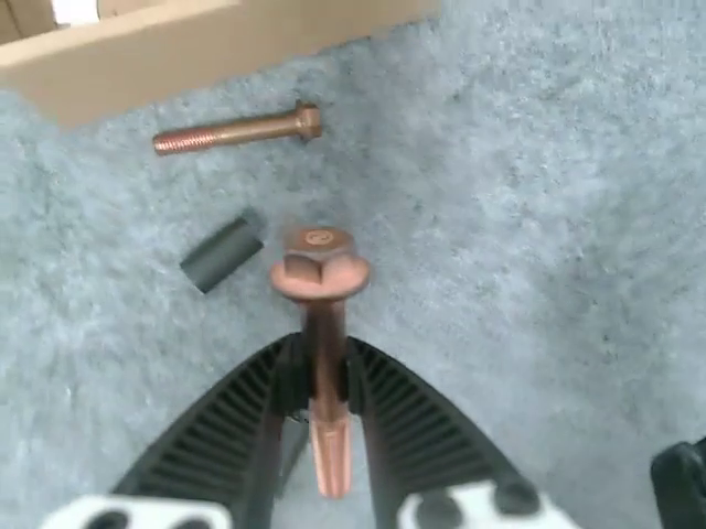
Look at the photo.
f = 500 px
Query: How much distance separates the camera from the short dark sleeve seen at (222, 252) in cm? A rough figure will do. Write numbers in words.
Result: Twenty-two centimetres
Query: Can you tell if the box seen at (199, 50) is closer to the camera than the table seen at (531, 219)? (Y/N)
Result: Y
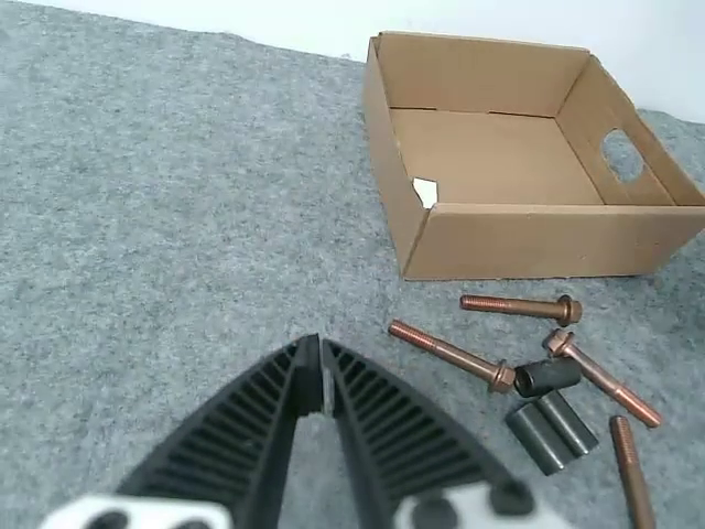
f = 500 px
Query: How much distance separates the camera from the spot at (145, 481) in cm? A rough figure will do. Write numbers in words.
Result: Eight centimetres
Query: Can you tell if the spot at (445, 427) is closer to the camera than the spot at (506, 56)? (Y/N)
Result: Y
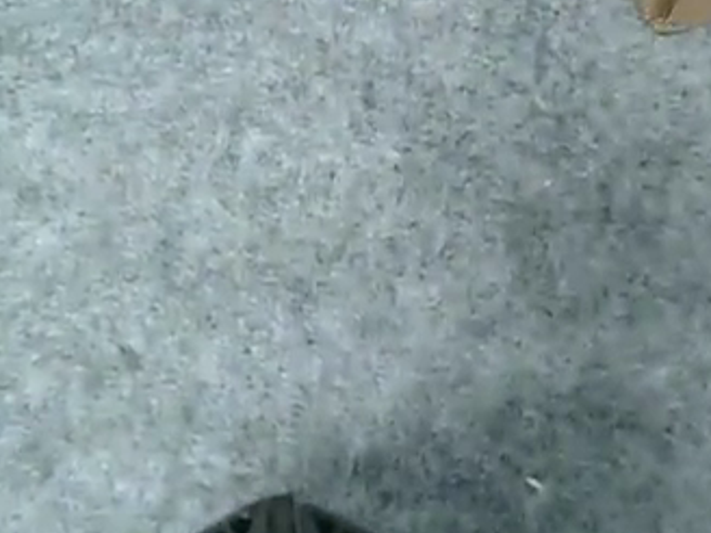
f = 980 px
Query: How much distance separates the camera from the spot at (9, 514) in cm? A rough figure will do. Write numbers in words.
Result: Fifteen centimetres
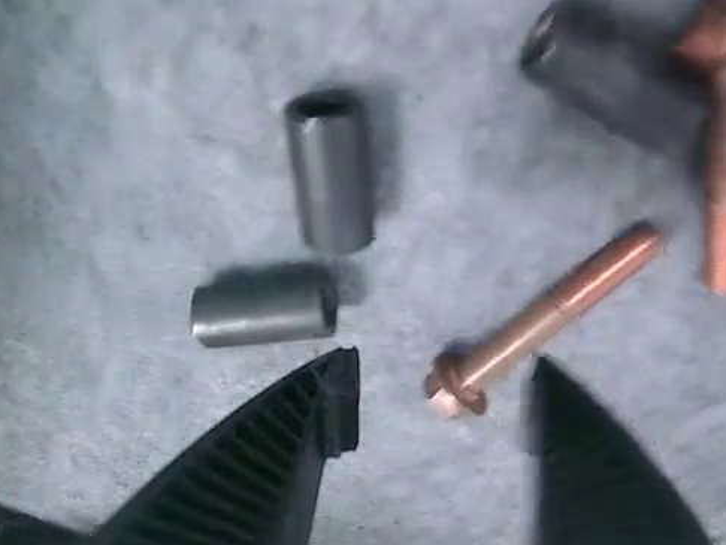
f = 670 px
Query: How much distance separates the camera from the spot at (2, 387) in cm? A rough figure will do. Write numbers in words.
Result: Twenty-two centimetres
